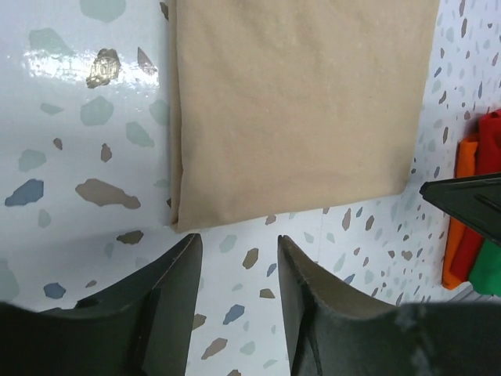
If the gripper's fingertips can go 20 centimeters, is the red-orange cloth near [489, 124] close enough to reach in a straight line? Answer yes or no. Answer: No
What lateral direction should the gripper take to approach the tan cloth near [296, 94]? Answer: right
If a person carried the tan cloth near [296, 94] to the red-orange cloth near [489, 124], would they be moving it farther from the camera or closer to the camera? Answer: farther
